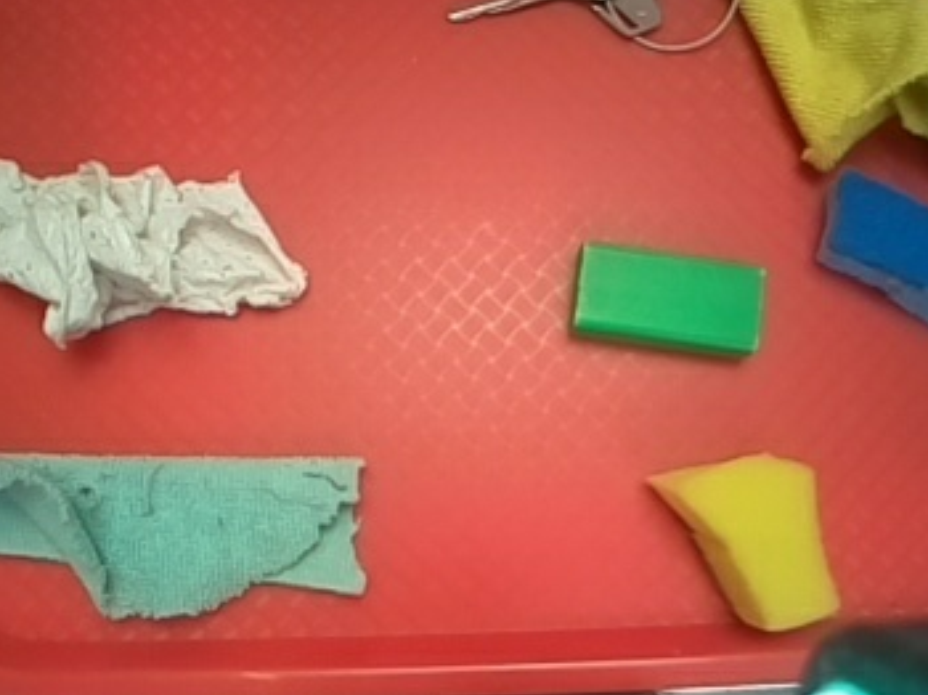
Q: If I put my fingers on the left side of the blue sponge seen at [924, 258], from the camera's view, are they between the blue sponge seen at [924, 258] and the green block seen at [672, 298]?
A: yes
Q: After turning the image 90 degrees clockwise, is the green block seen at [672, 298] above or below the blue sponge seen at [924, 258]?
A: above
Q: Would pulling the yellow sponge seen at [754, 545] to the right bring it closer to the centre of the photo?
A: no
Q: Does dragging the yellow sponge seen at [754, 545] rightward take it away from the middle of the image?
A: yes
